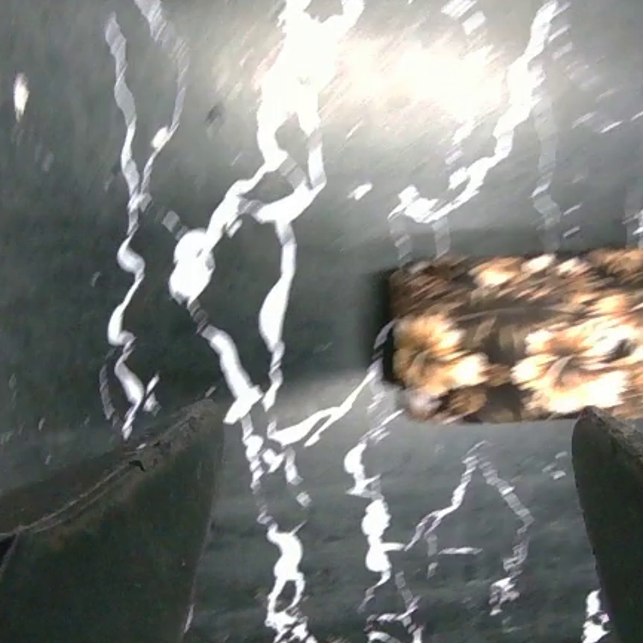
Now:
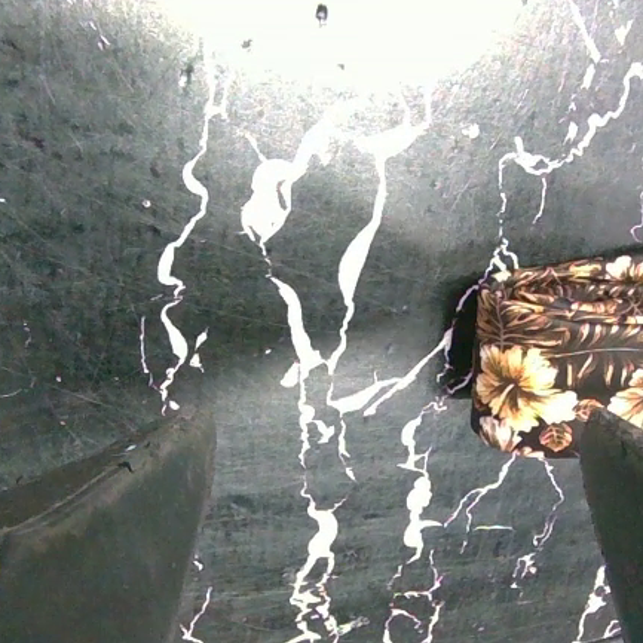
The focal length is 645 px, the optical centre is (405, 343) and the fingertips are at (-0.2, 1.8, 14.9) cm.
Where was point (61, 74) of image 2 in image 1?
[18, 191]
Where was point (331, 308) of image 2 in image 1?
[260, 351]
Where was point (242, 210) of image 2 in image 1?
[171, 276]
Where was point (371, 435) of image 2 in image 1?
[319, 462]
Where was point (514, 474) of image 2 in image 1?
[470, 497]
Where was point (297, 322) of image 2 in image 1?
[232, 366]
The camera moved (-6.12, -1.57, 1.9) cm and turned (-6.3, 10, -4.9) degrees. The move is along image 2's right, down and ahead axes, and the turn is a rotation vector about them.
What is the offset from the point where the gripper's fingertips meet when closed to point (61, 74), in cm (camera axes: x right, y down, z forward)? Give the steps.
Match in image 1: (18, 191)
Lens distortion: small
Corrected for the turn = (18, 191) rotated by (6.3, -10, 4.9) degrees = (-154, 43)
Shift in x = -154 - 61 = -215 px
Pixels from centre = -154 - 405 = -559 px
Depth = (focal length * move right - pixels from centre * move ahead) / shift = (645 * (-6.12) - (-559) * 1.9) / (-215) = (-3947.4 - (-1062.1)) / (-215) = -2885.3 / (-215) = 13.4 cm
Right of the camera = (x - centre x) * depth / focal length = (61 - 405) * 13.4 / 645 = -7.1 cm
Down from the camera = (y - centre y) * depth / focal length = (74 - 343) * 13.4 / 645 = -5.6 cm
Offset = (right, down, depth) - fingertips = (-7.1, -5.6, 13.4) - (-0.2, 1.8, 14.9) = (-6.9, -7.4, -1.5) cm
If I closed now, would that point be between the fingertips? no
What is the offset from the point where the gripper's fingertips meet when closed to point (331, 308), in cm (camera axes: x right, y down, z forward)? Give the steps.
Match in image 1: (260, 351)
Lens distortion: small
Corrected for the turn = (260, 351) rotated by (6.3, -10, 4.9) degrees = (137, 260)
Shift in x = 137 - 331 = -194 px
Pixels from centre = 137 - 405 = -268 px
Depth = (focal length * move right - pixels from centre * move ahead) / shift = (645 * (-6.12) - (-268) * 1.9) / (-194) = (-3947.4 - (-509.2)) / (-194) = -3438.2 / (-194) = 17.7 cm
Right of the camera = (x - centre x) * depth / focal length = (331 - 405) * 17.7 / 645 = -2.0 cm
Down from the camera = (y - centre y) * depth / focal length = (308 - 343) * 17.7 / 645 = -1.0 cm
Offset = (right, down, depth) - fingertips = (-2.0, -1.0, 17.7) - (-0.2, 1.8, 14.9) = (-1.8, -2.8, 2.8) cm
If I closed now, would that point be between the fingertips? no
